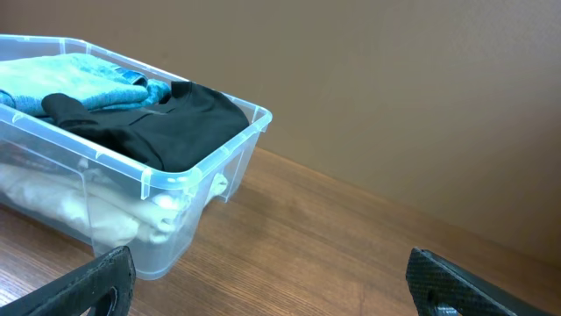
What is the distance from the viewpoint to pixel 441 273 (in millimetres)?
78

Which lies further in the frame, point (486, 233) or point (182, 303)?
point (486, 233)

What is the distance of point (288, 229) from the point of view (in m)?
0.422

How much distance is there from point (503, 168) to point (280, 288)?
0.492 meters

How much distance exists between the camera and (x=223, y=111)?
0.412m

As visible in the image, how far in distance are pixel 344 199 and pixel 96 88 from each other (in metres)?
0.446

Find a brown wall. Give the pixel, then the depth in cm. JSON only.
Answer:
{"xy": [394, 88], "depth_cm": 53.6}

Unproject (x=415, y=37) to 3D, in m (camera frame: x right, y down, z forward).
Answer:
(0.243, -0.210, 0.497)

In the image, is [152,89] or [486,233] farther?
[486,233]

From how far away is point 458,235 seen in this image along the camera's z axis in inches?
22.25

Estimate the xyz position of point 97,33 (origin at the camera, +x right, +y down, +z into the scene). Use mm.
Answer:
(-424, -289, 663)

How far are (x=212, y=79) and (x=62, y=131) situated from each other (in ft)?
1.417

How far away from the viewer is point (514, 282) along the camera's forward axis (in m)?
0.479

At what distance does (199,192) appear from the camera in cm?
27.7

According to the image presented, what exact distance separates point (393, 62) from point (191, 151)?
0.414 metres

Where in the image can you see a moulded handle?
(218,186)

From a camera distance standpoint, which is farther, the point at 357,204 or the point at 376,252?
the point at 357,204

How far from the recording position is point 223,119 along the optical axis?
1.281 feet

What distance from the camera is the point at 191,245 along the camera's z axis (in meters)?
0.340
